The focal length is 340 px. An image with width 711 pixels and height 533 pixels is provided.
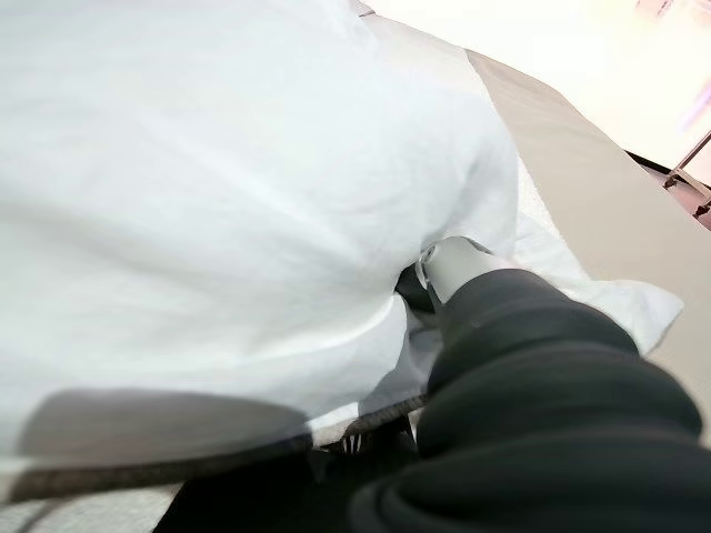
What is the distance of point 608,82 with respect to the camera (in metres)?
2.592

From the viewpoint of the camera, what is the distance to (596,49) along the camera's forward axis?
8.135 feet

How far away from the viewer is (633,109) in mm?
2659

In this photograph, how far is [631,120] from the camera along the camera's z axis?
2.706 metres

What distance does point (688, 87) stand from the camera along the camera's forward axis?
248.1 centimetres

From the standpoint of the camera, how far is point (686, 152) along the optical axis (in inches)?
107.87

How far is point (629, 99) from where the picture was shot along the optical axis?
2.623 metres
